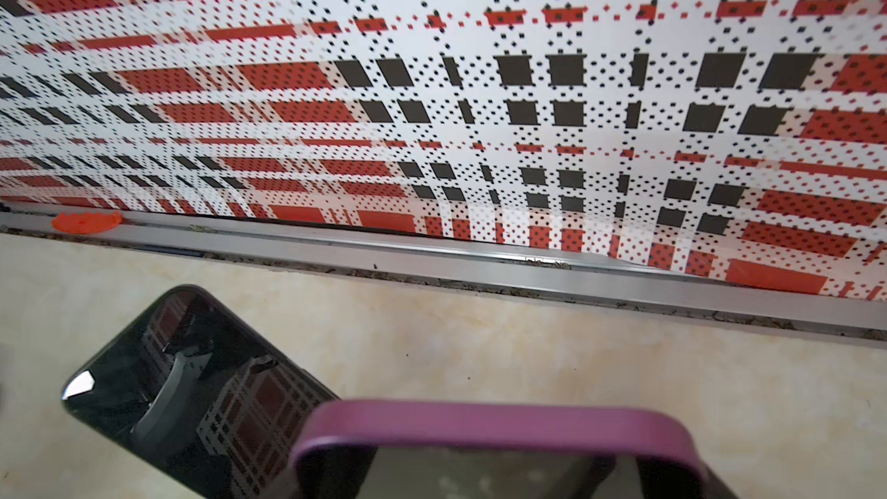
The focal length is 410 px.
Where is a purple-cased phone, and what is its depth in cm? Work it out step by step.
Position in the image: (383, 423)
Opposite edges: (301, 432), (694, 445)
Size in the image = sqrt((694 - 301)^2 + (445 - 432)^2) = 393 px
Real size: about 6.5 cm
Distance from the camera = focal length * real size / size in the image = 410 * 6.5 / 393 = 6.8 cm
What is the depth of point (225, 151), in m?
0.390
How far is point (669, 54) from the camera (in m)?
0.209
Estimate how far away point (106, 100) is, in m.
0.349
